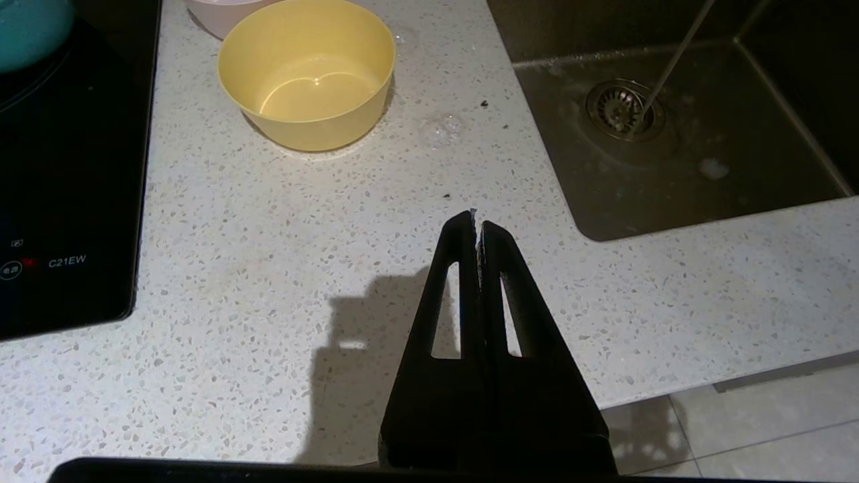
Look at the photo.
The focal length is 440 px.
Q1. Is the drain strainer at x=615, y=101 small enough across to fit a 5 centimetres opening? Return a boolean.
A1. False

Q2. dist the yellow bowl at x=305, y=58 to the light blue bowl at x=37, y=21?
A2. 20 centimetres

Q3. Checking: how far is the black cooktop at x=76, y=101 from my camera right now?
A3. 33 centimetres

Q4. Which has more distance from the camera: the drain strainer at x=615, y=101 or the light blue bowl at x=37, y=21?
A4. The drain strainer

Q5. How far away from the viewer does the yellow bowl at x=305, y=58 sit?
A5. 36 centimetres

